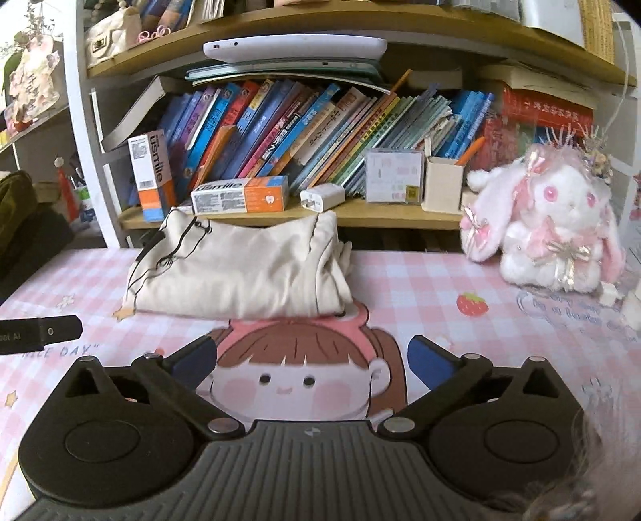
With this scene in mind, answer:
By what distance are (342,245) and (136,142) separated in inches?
13.56

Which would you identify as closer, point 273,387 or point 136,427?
point 136,427

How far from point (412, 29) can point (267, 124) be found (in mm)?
262

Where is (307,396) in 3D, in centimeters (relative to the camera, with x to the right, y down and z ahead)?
(-0.2, 10.1, 21.8)

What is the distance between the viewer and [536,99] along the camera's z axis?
314 millimetres

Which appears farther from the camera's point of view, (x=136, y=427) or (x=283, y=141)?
(x=283, y=141)

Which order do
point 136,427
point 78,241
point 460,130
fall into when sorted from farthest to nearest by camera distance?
point 78,241 > point 460,130 > point 136,427

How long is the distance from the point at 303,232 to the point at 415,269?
144 millimetres

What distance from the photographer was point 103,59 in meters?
0.301

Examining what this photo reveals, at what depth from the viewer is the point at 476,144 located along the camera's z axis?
0.320 metres

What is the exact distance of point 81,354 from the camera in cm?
25.2

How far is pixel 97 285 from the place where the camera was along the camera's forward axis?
36.6 centimetres

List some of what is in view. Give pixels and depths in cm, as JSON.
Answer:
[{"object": "wooden bookshelf", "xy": [361, 214], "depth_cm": 40.6}, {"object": "pink plush rabbit", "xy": [553, 228], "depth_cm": 25.6}, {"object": "table", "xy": [420, 276], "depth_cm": 34.0}]

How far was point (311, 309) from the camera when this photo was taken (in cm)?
27.0

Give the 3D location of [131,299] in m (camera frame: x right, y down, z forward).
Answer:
(-0.200, 0.036, 0.290)

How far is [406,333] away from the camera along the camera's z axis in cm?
26.7

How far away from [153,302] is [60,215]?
492 millimetres

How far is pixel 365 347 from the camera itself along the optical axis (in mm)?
257
